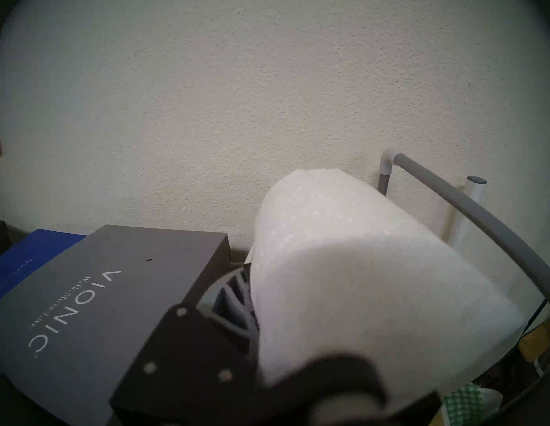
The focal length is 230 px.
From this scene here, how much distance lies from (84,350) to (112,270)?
91 millimetres

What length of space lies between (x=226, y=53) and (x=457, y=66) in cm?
30.4

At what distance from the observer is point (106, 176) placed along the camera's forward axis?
1.047 ft

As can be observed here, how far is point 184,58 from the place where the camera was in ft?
0.81

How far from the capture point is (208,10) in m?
0.22

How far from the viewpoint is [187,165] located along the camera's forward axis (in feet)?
1.02

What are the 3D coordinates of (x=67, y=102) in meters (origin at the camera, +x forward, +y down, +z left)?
(0.261, -0.159, 0.302)

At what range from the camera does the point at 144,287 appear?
17.8 cm

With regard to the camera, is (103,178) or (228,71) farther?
(103,178)

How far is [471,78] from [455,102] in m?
0.04

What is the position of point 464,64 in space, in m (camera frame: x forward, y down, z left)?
(0.237, -0.200, -0.256)

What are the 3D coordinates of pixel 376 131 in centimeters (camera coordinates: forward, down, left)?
(28.8, -11.0, -13.7)

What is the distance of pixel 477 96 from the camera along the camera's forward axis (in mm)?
257

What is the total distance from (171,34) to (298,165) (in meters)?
0.23

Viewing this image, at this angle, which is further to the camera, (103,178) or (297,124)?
(103,178)

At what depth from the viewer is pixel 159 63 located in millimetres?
246

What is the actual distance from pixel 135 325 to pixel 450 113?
42.5cm

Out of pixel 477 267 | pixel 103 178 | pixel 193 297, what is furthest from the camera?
pixel 477 267

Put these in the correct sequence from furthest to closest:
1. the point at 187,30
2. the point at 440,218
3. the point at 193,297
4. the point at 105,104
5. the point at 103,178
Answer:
the point at 440,218 → the point at 103,178 → the point at 105,104 → the point at 187,30 → the point at 193,297

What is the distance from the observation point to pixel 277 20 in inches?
8.91

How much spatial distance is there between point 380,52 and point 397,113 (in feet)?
0.27

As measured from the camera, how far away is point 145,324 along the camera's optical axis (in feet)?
0.47

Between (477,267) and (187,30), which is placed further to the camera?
(477,267)
